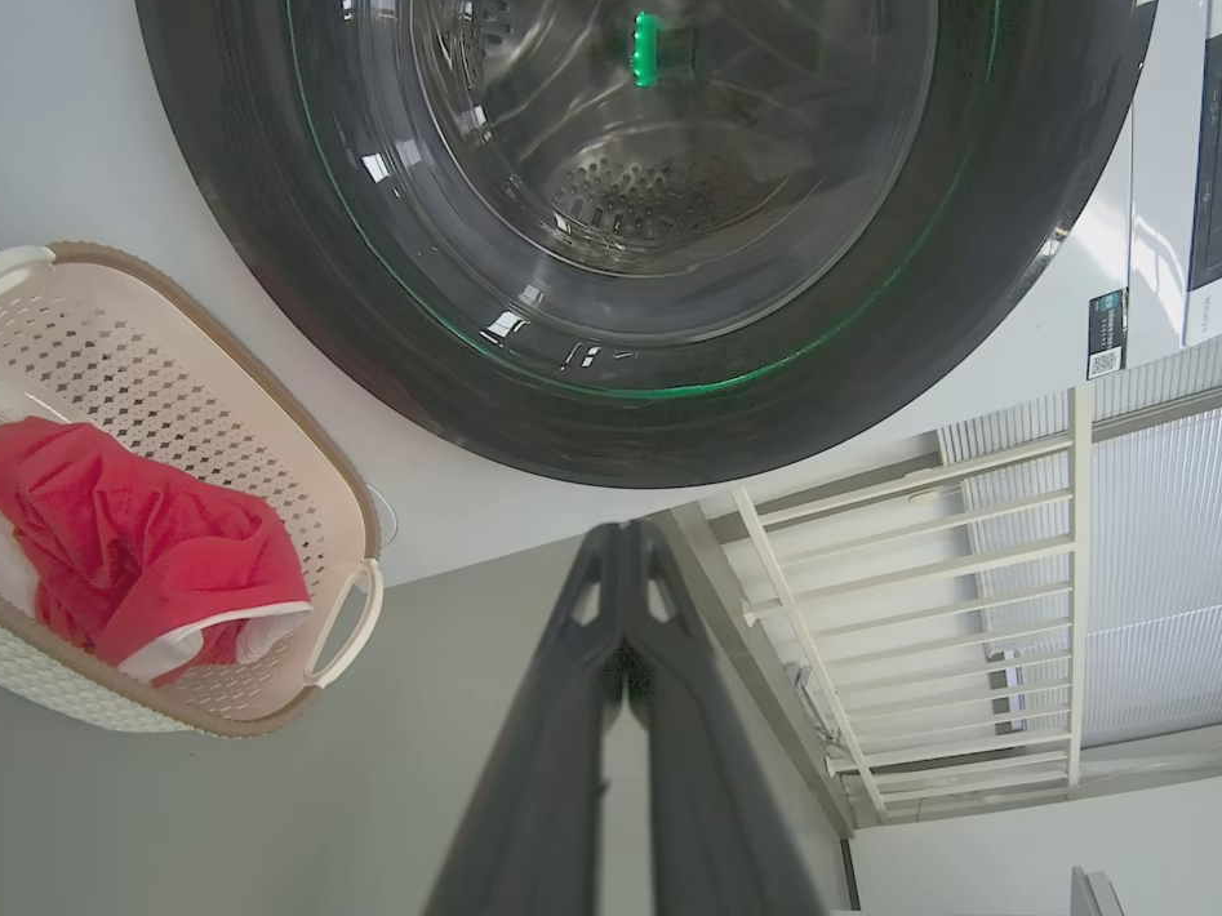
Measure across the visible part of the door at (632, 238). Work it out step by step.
Real size ≈ 47.0 cm
Edges: (227, 238), (1065, 238)
Size in pixels = 1065 - 227 = 838 px
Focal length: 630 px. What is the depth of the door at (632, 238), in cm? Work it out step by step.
Depth = focal length * real size / size in pixels = 630 * 47.0 / 838 = 35.3 cm
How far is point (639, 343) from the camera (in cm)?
44.3
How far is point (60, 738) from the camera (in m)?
0.389
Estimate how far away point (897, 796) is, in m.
2.288
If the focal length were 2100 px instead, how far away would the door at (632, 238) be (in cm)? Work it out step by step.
Depth = focal length * real size / size in pixels = 2100 * 47.0 / 838 = 117.8 cm
